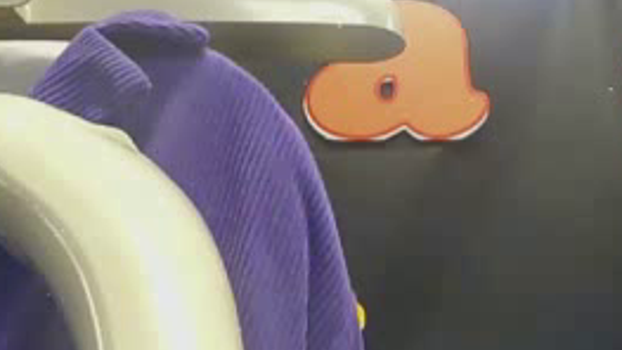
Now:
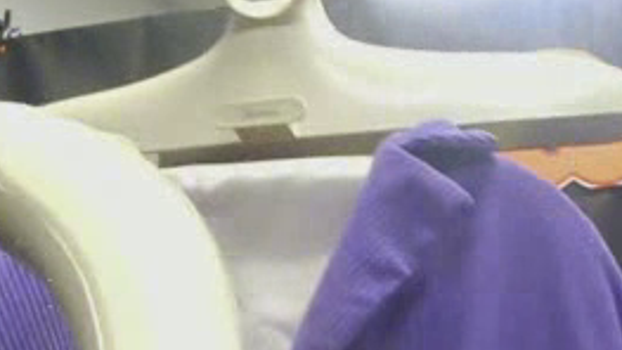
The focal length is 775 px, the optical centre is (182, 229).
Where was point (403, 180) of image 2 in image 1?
[85, 60]
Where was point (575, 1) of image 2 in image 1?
out of view
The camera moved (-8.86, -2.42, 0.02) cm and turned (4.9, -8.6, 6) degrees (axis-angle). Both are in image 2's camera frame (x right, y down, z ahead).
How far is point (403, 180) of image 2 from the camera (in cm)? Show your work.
Same point in image 1: (85, 60)
Lens distortion: too large to triangulate
Depth by eye ≈ 30.8 cm
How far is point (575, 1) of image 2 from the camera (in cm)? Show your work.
Same point in image 1: out of view, so can't triangulate
Depth by eye ≈ 100.2 cm
